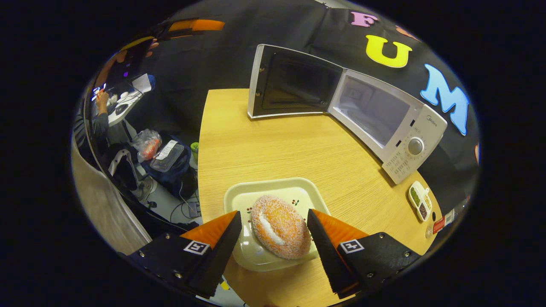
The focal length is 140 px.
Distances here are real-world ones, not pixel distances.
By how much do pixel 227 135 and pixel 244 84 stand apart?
111.9 centimetres

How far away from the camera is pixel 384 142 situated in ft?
1.054

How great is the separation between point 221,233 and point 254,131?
0.886 feet

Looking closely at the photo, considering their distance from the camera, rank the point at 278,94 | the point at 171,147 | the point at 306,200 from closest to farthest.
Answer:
the point at 306,200 → the point at 278,94 → the point at 171,147

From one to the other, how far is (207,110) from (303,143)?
319 millimetres

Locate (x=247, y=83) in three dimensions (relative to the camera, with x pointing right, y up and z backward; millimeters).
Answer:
(-253, 809, -1130)

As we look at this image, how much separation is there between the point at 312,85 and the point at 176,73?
1134 millimetres

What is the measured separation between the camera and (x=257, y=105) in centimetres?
32.4

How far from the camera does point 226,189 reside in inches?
7.91

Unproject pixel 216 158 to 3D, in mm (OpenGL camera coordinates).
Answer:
(-108, -5, -243)

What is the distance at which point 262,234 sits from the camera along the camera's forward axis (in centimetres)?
13.1

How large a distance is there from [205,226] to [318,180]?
0.208m

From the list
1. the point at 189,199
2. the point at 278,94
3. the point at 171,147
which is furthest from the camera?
the point at 189,199

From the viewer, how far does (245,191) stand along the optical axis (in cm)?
19.9

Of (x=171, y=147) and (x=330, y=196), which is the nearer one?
(x=330, y=196)

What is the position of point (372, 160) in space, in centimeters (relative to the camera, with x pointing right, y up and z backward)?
(29.2, -1.5, -32.5)

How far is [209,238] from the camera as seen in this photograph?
0.082 meters

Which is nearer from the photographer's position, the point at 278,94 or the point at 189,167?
the point at 278,94

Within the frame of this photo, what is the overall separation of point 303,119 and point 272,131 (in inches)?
5.78

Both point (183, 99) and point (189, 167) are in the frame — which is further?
point (183, 99)

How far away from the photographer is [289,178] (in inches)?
8.64

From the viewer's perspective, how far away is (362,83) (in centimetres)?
31.8

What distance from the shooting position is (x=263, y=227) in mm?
135
